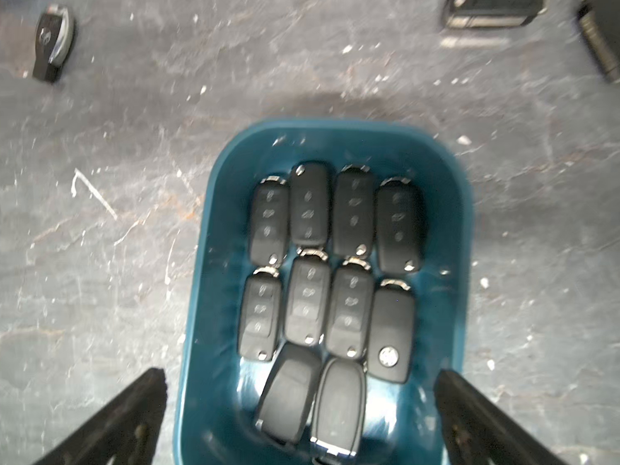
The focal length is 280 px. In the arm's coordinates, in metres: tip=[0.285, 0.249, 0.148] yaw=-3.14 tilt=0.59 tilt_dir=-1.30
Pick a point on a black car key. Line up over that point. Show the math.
Black car key: pixel (389, 350)
Going straight down, the gripper lands at: (333, 310)
Error right in the image: about 0.042 m
Error up in the image: about -0.025 m
Image right, in the arm's axes = (cos(yaw), sin(yaw)) = (cos(-3.14), sin(-3.14)) = (-1.000, -0.002)
Image up, in the arm's axes = (-sin(yaw), cos(yaw)) = (0.002, -1.000)
Move = error right * image right + error up * image up = 0.042 * (-1.000, -0.002) + (-0.025) * (0.002, -1.000) = (-0.042, 0.025) m
Target = tip + move = (0.285, 0.249) + (-0.042, 0.025) = (0.243, 0.274) m
Distance to move = sqrt((-0.042)^2 + 0.025^2) = 0.049 m
Lined up to begin with (within 0.02 m)? 0.049 >= 0.02, so no
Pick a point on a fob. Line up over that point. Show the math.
Fob: pixel (353, 198)
Going straight down, the gripper lands at: (333, 310)
Error right in the image: about 0.016 m
Error up in the image: about 0.081 m
Image right, in the arm's axes = (cos(yaw), sin(yaw)) = (cos(-3.14), sin(-3.14)) = (-1.000, -0.002)
Image up, in the arm's axes = (-sin(yaw), cos(yaw)) = (0.002, -1.000)
Move = error right * image right + error up * image up = 0.016 * (-1.000, -0.002) + 0.081 * (0.002, -1.000) = (-0.016, -0.081) m
Target = tip + move = (0.285, 0.249) + (-0.016, -0.081) = (0.269, 0.168) m
Distance to move = sqrt((-0.016)^2 + (-0.081)^2) = 0.083 m
Lined up to begin with (within 0.02 m)? 0.083 >= 0.02, so no
